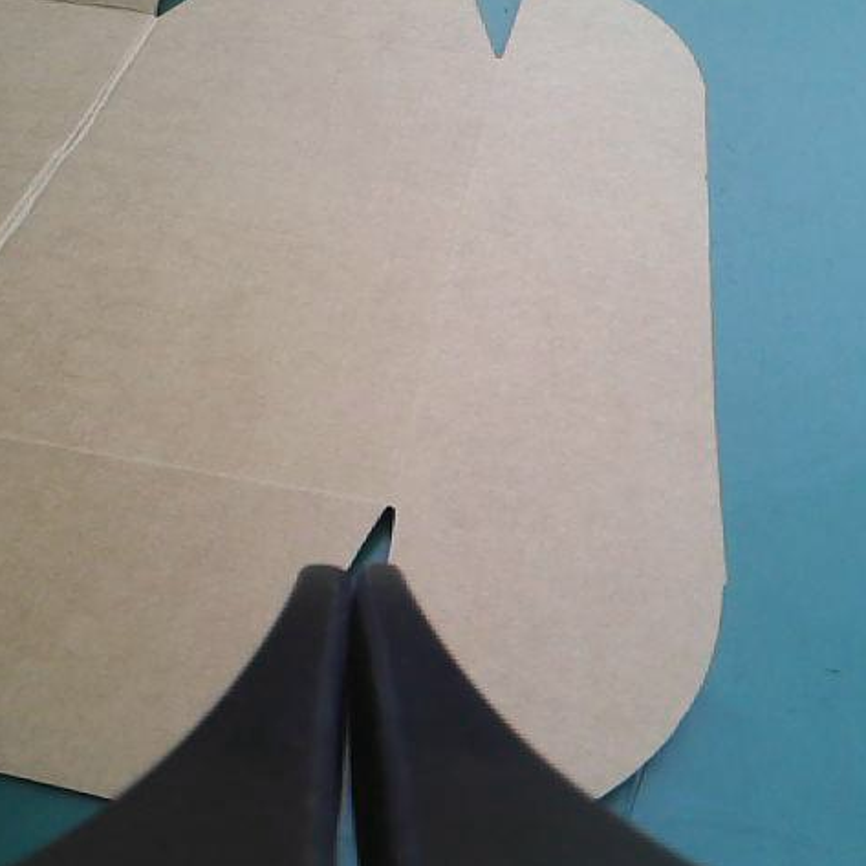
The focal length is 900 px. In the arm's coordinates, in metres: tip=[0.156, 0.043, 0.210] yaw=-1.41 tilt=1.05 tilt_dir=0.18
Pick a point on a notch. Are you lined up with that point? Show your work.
Notch: at (383, 526)
Spot straight below the gripper: (353, 861)
Gap right in the image ≈ 0.009 m
Gap up in the image ≈ 0.094 m
Image right, in the arm's axes = (cos(yaw), sin(yaw)) = (cos(-1.41), sin(-1.41)) = (0.160, -0.987)
Image up, in the arm's axes = (-sin(yaw), cos(yaw)) = (0.987, 0.160)
Move = gap right * image right + gap up * image up = 0.009 * (0.160, -0.987) + 0.094 * (0.987, 0.160) = (0.094, 0.006) m
New position = tip + move = (0.156, 0.043) + (0.094, 0.006) = (0.250, 0.049) m
Length of the move = sqrt(0.094^2 + 0.006^2) = 0.094 m
Lined up (within 0.02 m)? 0.094 >= 0.02, so no
